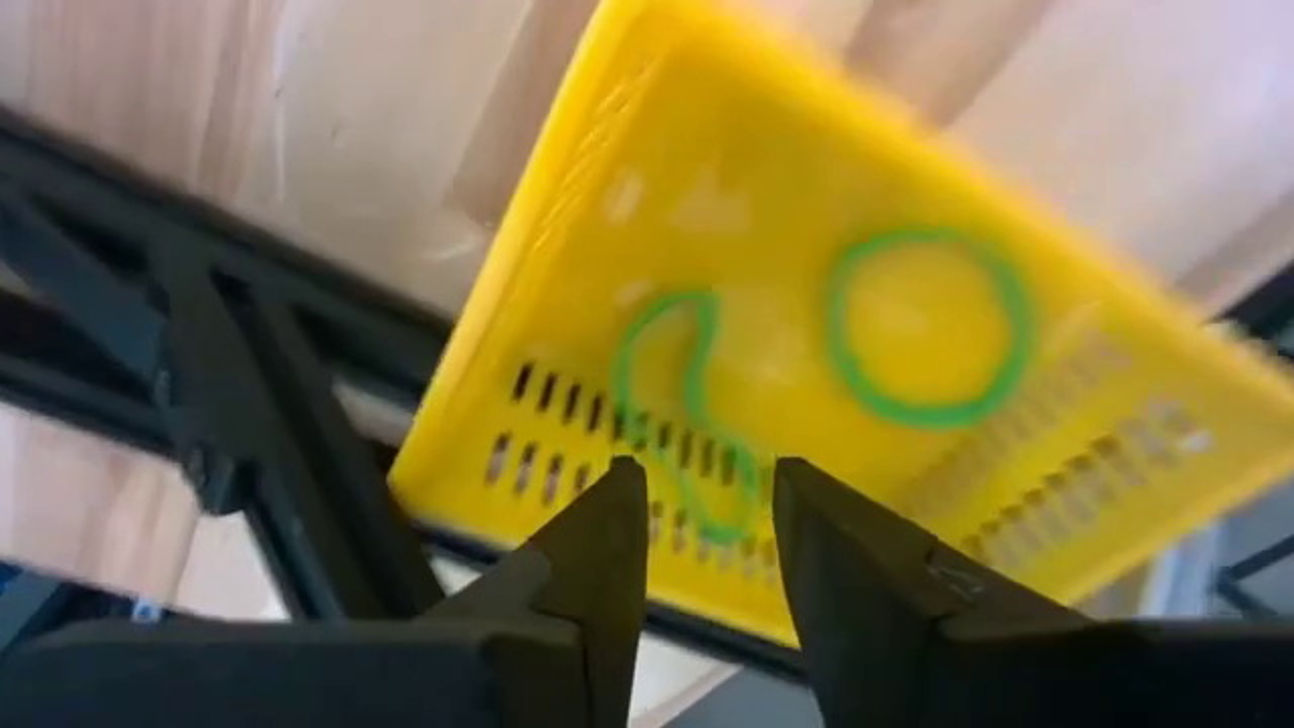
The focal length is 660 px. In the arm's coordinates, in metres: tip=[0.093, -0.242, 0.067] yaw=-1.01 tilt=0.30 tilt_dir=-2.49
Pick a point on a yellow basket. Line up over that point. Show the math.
Yellow basket: pixel (811, 346)
Where the gripper would land: (685, 271)
Error right in the picture ≈ 0.036 m
Error up in the picture ≈ -0.022 m
Picture right, in the arm's axes = (cos(yaw), sin(yaw)) = (cos(-1.01), sin(-1.01)) = (0.532, -0.847)
Picture up, in the arm's axes = (-sin(yaw), cos(yaw)) = (0.847, 0.532)
Move = error right × picture right + error up × picture up = 0.036 × (0.532, -0.847) + (-0.022) × (0.847, 0.532) = (0.001, -0.042) m
Target = tip + move = (0.093, -0.242) + (0.001, -0.042) = (0.094, -0.284) m
Distance to move = √(0.001² + (-0.042)²) = 0.042 m
Lined up already (within 0.02 m)? 0.042 ≥ 0.02, so no
